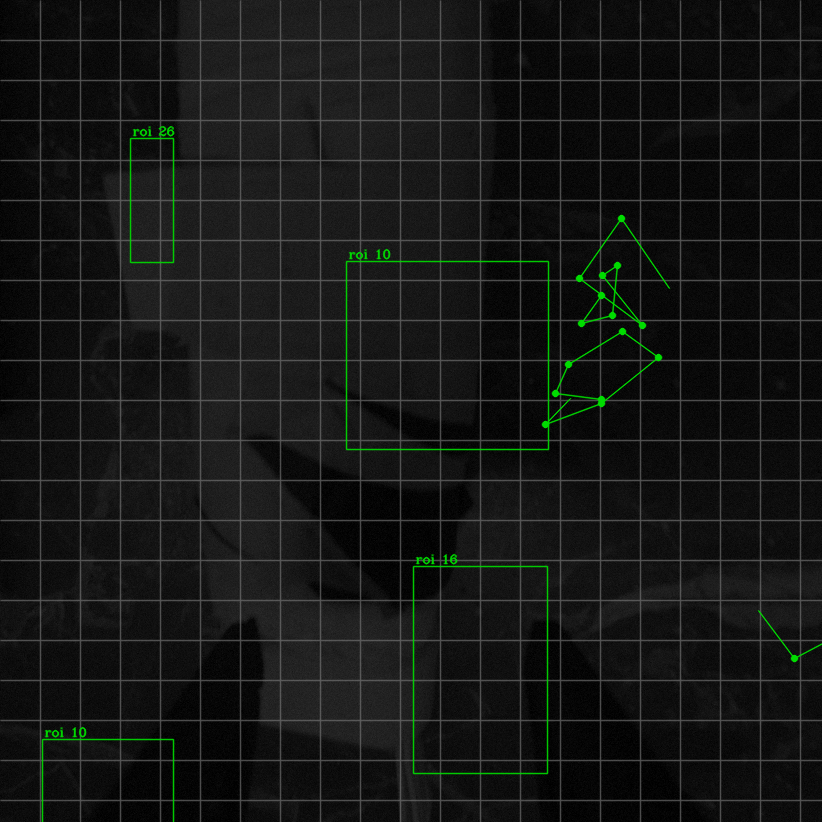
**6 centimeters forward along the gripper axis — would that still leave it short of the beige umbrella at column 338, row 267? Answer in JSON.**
{"answer": false}

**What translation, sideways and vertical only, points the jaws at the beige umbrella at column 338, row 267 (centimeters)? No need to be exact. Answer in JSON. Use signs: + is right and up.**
{"right_cm": -1, "up_cm": 5}

